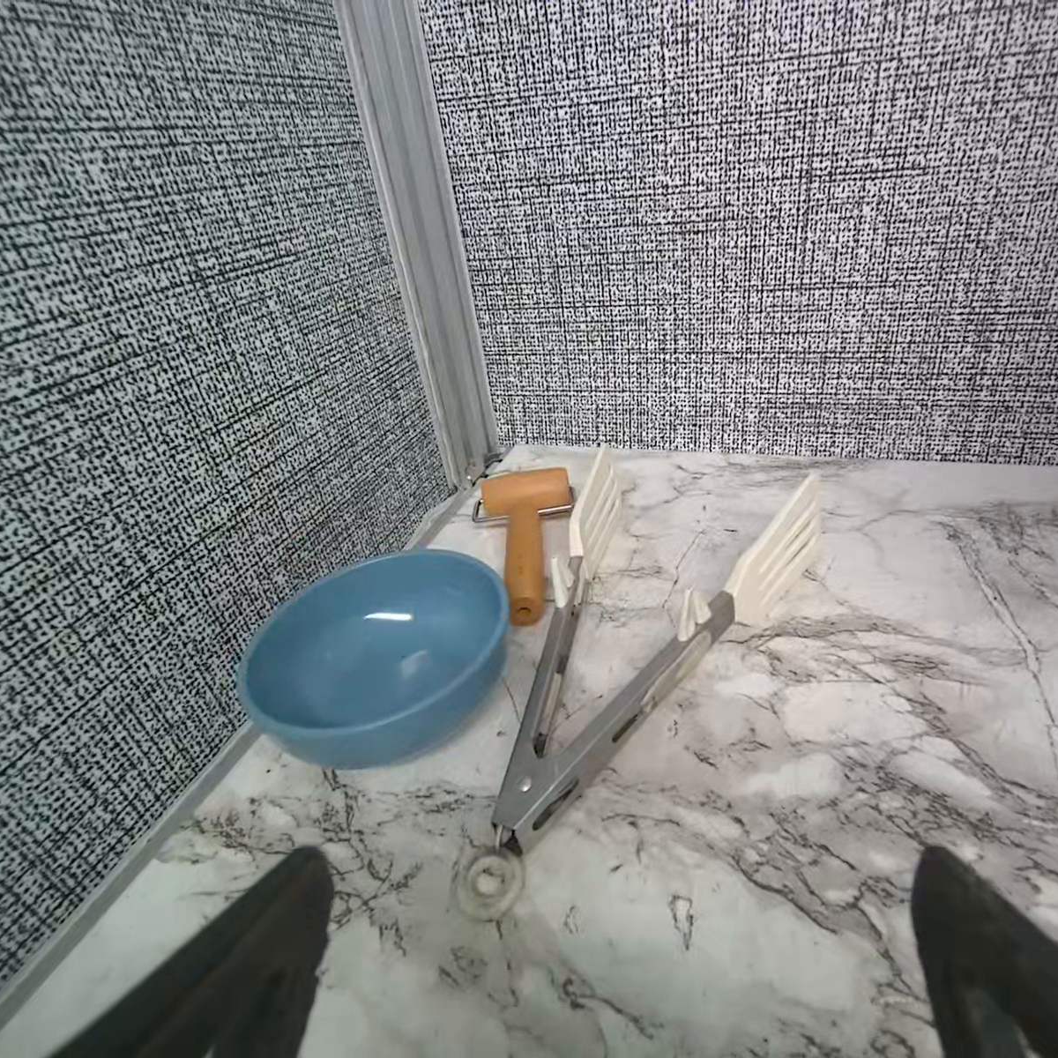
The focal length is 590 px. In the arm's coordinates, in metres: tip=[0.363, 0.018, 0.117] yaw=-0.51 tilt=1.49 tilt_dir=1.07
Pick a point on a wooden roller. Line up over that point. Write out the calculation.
Wooden roller: at (520, 494)
Where the gripper would land: below the picture
Error right in the picture ~ -0.064 m
Error up in the picture ~ 0.302 m
Picture right, in the arm's axes = (cos(yaw), sin(yaw)) = (cos(-0.51), sin(-0.51)) = (0.873, -0.488)
Picture up, in the arm's axes = (-sin(yaw), cos(yaw)) = (0.488, 0.873)
Move = error right * picture right + error up * picture up = -0.064 * (0.873, -0.488) + 0.302 * (0.488, 0.873) = (0.092, 0.295) m
New position = tip + move = (0.363, 0.018) + (0.092, 0.295) = (0.455, 0.313) m
Distance to move = sqrt(0.092**2 + 0.295**2) = 0.309 m
Lined up to begin with (within 0.02 m)? 0.309 >= 0.02, so no
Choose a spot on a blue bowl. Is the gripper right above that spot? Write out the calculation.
Blue bowl: at (373, 663)
Where the gripper would land: below the picture
Error right in the picture ~ -0.121 m
Error up in the picture ~ 0.161 m
Picture right, in the arm's axes = (cos(yaw), sin(yaw)) = (cos(-0.51), sin(-0.51)) = (0.873, -0.488)
Picture up, in the arm's axes = (-sin(yaw), cos(yaw)) = (0.488, 0.873)
Move = error right * picture right + error up * picture up = -0.121 * (0.873, -0.488) + 0.161 * (0.488, 0.873) = (-0.027, 0.200) m
New position = tip + move = (0.363, 0.018) + (-0.027, 0.200) = (0.336, 0.218) m
Distance to move = sqrt((-0.027)**2 + 0.200**2) = 0.202 m
Lined up (within 0.02 m)? 0.202 >= 0.02, so no
